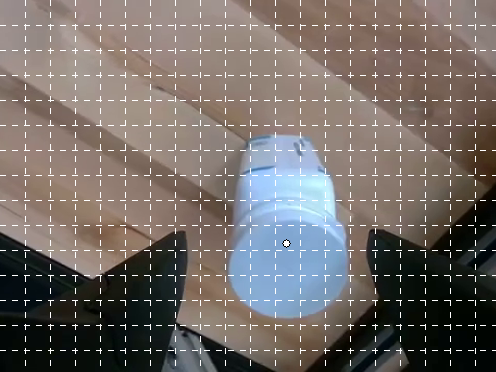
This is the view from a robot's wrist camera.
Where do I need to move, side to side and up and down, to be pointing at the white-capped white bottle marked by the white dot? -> right by 0.001 meters, then up by 0.003 meters
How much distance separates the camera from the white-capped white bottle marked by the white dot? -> roughly 0.103 meters
